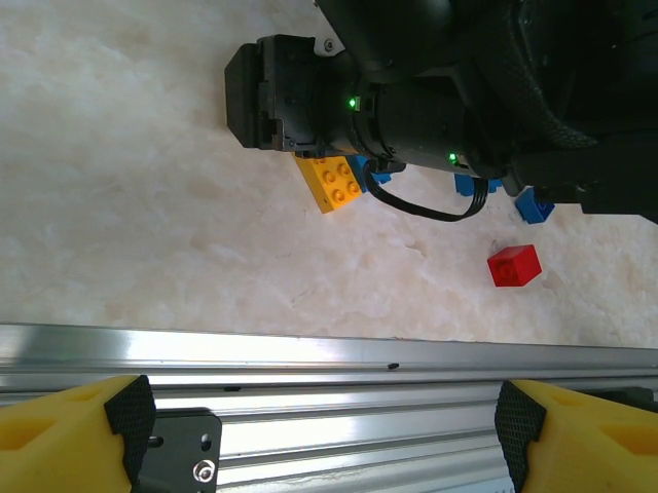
Horizontally in the photo, is the path from the yellow lego at column 330, row 177 to the red lego at column 515, row 266 to the right or to the left?
right
in the photo, does the yellow lego at column 330, row 177 have to go down or up to get to the red lego at column 515, row 266?
down
Getting the yellow lego at column 330, row 177 to the blue brick at column 536, row 213 means moving it which way on screen, right or left?
right
Hey, can you tell me if the red lego at column 515, row 266 is narrower than 2 cm?
no
